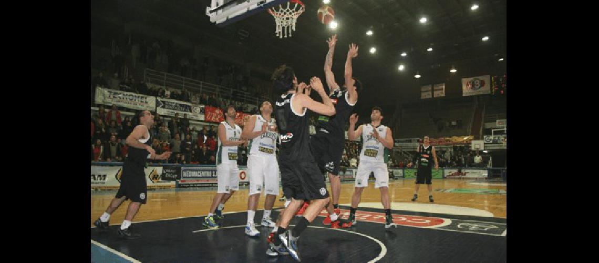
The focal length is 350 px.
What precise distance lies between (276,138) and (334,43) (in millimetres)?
2044

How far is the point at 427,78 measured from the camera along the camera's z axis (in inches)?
1430

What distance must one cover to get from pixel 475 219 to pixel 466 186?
41.5 ft

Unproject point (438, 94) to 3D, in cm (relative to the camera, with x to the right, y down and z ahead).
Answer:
(1381, -363, 3491)

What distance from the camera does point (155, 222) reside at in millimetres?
6602

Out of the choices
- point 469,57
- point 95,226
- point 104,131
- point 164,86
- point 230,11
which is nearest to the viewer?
point 95,226

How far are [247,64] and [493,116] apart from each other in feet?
77.2

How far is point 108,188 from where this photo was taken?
1277 centimetres

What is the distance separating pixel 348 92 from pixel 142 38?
19.0 m

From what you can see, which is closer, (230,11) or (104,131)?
(230,11)

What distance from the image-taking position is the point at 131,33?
2081 cm

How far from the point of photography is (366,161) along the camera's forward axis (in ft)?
22.1

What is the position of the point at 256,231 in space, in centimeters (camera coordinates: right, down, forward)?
(-67, 154, 544)

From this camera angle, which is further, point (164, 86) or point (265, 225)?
point (164, 86)

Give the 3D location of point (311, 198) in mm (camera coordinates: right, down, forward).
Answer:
(144, 813, 4266)

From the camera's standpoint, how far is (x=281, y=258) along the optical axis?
13.5ft

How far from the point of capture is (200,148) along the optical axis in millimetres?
16641

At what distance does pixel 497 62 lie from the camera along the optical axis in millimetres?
32312

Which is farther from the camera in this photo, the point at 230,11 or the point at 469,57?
the point at 469,57

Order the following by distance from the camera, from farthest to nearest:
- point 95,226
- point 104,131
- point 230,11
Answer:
point 104,131 > point 230,11 > point 95,226

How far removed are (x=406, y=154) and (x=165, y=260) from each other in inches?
1302

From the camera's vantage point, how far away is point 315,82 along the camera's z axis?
174 inches

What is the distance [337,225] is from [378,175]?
4.17ft
